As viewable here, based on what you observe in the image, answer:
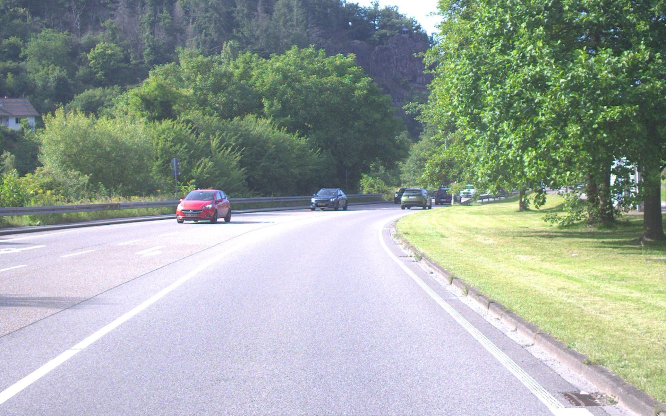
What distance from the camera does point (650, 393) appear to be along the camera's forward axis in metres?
8.27

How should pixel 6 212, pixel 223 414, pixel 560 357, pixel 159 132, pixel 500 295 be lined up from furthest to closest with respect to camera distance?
pixel 159 132 > pixel 6 212 > pixel 500 295 > pixel 560 357 > pixel 223 414

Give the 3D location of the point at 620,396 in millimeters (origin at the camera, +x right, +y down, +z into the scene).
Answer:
(2073, 1372, 8497)

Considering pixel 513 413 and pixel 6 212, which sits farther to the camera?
pixel 6 212

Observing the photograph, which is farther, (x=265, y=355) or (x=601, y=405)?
(x=265, y=355)

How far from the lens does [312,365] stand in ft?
34.4

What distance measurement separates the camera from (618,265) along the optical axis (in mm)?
22956

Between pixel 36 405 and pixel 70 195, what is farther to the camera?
pixel 70 195

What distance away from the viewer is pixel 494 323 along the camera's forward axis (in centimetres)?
1355

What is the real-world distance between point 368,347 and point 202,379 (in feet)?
8.15

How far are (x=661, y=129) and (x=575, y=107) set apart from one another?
5.65 metres

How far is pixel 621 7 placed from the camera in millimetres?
26123

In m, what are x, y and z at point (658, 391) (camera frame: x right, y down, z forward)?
(2.29, 1.30, 8.31)

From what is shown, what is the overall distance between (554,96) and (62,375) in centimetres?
1788

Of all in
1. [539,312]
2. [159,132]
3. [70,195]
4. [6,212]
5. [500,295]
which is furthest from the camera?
[159,132]

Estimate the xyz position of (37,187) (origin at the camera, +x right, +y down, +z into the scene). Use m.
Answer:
(-14.52, -0.83, 58.77)

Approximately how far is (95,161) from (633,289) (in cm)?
5262

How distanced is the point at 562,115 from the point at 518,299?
10.8 meters

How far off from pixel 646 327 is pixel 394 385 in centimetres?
416

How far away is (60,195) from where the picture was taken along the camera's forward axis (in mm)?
49654

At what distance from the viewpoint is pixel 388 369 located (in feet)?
33.4

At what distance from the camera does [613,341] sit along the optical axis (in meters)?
11.0

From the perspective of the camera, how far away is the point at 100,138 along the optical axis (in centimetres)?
6535
